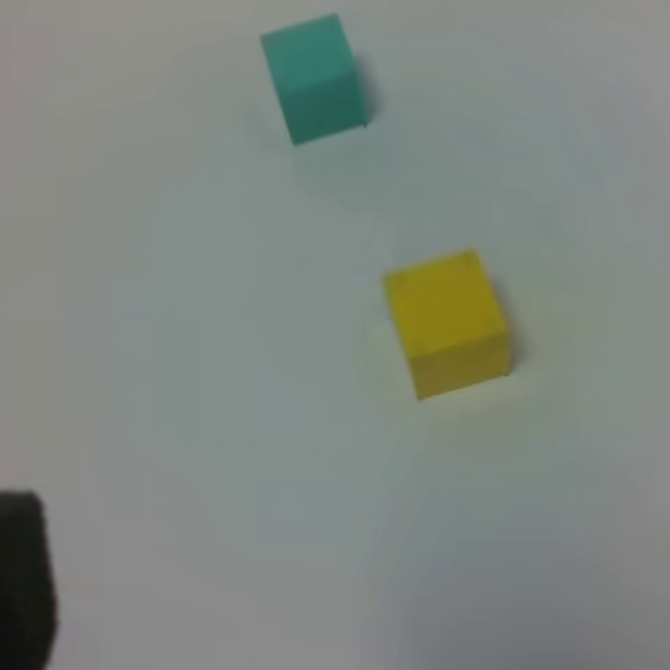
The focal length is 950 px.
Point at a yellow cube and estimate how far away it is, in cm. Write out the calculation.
Position in the image: (447, 320)
Edges: (432, 259), (470, 385)
Span in the image = √((470 - 432)² + (385 - 259)²) = 132 px
Real span ≈ 5.3 cm
Depth = focal length · real span / span in the image = 950 · 5.3 / 132 = 38.1 cm
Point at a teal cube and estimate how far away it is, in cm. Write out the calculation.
Position in the image: (311, 77)
Edges: (301, 24), (333, 133)
Span in the image = √((333 - 301)² + (133 - 24)²) = 114 px
Real span ≈ 5.4 cm
Depth = focal length · real span / span in the image = 950 · 5.4 / 114 = 45.0 cm
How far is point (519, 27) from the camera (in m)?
0.50
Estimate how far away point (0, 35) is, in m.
0.55
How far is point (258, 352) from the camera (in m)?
0.41
